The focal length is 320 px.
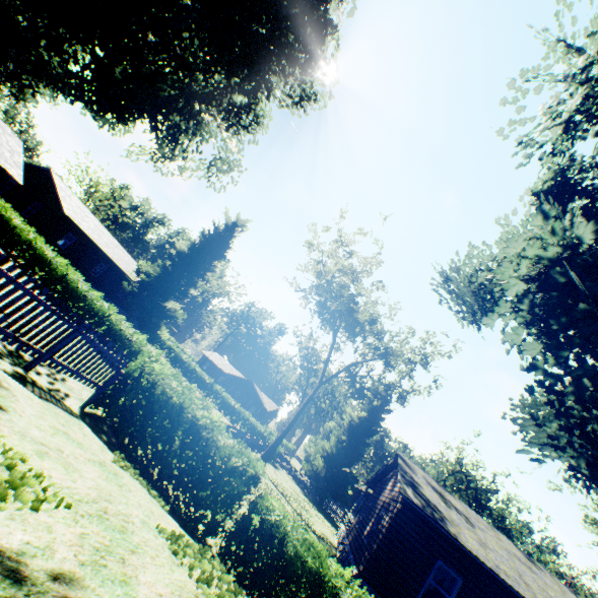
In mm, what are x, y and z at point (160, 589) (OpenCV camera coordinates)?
(-1233, 2599, 2851)

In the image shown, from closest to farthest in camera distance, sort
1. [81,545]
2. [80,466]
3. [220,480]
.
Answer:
[81,545] < [80,466] < [220,480]

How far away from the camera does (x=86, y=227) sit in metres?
32.5

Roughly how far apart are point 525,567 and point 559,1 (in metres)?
21.5

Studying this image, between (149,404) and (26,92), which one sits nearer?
(149,404)

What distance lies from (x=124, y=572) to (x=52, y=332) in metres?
6.10

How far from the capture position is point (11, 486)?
2439 millimetres

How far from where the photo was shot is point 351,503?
62.6m

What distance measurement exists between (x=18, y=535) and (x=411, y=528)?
14.9 m

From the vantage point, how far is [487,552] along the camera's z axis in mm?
12516

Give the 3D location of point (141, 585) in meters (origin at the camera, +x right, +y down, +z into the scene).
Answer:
(-1.33, 2.42, 2.69)

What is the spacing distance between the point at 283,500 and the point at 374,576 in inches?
396

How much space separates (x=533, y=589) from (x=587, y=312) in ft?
40.2

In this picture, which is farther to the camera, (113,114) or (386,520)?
(113,114)

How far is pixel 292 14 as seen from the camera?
568 inches

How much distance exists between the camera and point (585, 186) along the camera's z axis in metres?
10.9

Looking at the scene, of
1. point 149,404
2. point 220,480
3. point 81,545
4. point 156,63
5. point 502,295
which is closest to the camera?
point 81,545

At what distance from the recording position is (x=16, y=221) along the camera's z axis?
23119mm

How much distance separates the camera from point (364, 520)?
1817cm

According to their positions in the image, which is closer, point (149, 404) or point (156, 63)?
point (149, 404)

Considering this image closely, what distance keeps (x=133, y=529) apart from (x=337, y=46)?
18.3m

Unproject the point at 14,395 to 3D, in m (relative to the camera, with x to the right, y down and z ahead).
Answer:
(-4.05, 1.38, 4.64)

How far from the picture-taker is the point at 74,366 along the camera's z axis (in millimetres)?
8086
